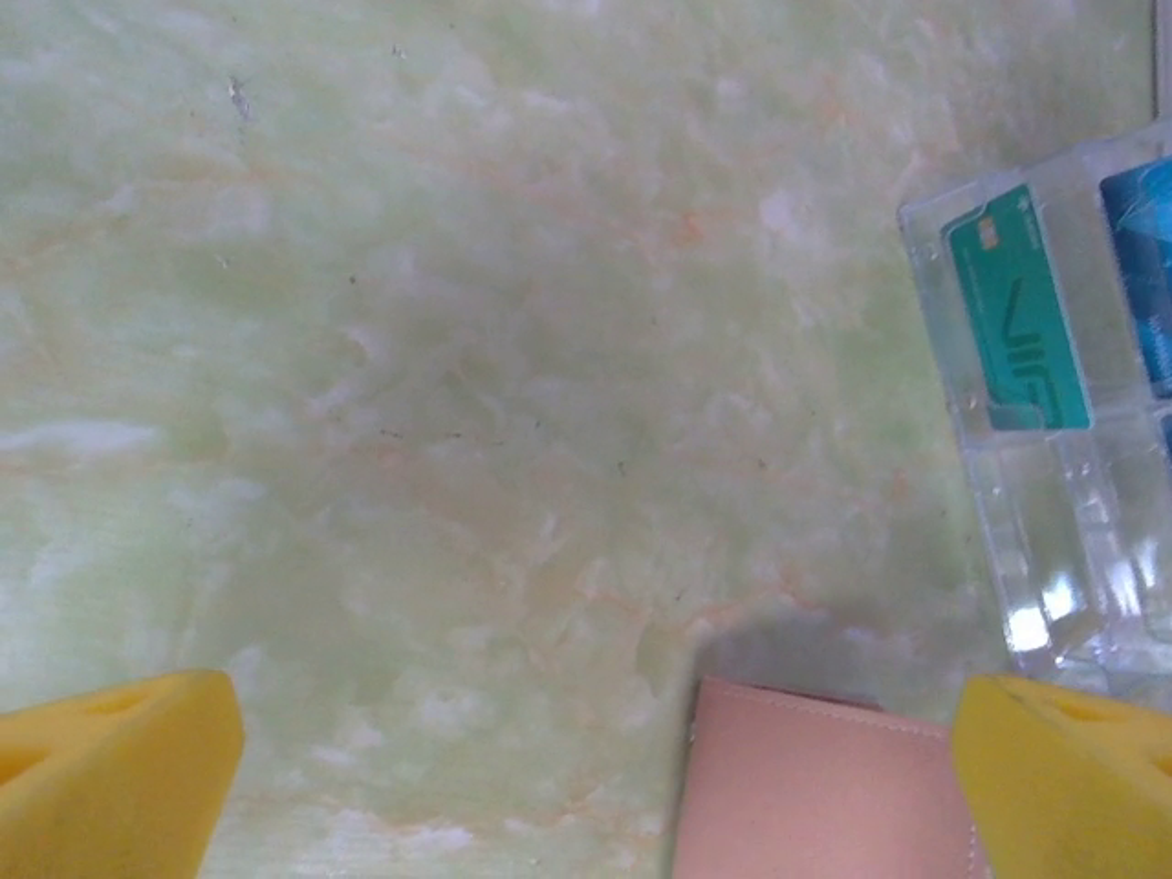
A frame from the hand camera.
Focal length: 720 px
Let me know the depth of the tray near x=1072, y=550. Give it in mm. 306 mm
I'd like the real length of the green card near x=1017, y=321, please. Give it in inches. 3.4 in
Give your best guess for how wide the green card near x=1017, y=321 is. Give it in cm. 3.2 cm
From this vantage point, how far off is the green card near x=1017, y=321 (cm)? 26.6 cm
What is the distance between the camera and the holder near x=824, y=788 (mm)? 179 mm
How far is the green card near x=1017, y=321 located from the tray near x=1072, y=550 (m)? 0.111 m
